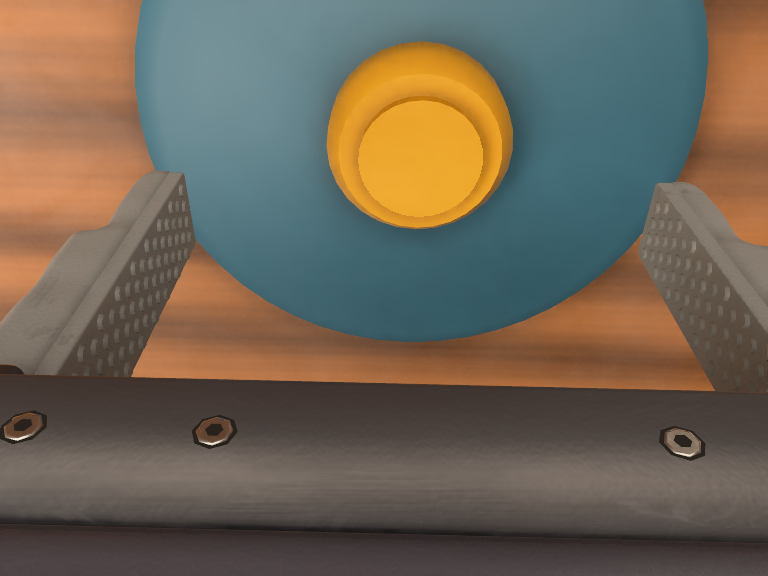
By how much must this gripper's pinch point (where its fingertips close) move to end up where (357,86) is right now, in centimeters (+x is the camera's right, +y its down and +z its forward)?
(-1.6, -3.9, 2.5)

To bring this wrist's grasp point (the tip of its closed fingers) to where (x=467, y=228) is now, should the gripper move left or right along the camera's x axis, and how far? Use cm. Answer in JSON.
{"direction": "right", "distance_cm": 2.1}

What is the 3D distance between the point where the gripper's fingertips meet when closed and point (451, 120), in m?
0.037

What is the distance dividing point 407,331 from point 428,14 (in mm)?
115

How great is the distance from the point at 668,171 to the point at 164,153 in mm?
165

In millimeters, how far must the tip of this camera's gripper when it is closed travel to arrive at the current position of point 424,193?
36

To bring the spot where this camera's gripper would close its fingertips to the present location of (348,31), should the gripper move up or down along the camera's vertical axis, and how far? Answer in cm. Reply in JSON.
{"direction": "up", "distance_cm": 5.6}

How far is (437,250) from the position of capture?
0.234 metres

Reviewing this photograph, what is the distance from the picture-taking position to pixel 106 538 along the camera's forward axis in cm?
6.1

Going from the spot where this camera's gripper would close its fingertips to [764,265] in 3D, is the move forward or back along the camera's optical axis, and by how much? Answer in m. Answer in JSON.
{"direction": "back", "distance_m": 0.038}

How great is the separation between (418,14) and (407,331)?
0.378 feet

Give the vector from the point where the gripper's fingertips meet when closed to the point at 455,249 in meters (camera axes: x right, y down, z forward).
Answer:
(0.017, 0.005, 0.071)

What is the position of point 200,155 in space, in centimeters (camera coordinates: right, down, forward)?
(-5.9, -4.3, 21.5)

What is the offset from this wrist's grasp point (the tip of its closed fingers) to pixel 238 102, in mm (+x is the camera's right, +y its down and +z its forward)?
(-53, -39, 42)

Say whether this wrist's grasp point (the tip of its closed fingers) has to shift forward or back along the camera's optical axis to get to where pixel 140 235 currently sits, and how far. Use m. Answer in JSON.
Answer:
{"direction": "back", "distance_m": 0.031}

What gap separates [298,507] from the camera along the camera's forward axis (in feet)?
0.210

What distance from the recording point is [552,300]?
249 mm

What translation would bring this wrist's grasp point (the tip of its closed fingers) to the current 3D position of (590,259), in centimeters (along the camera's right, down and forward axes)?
(6.5, 0.8, 7.3)

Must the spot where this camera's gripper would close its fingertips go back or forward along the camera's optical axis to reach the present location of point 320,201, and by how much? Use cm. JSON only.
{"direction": "forward", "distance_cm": 6.1}

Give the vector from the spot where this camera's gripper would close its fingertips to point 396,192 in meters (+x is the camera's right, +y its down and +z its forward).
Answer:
(-0.005, -0.010, 0.035)
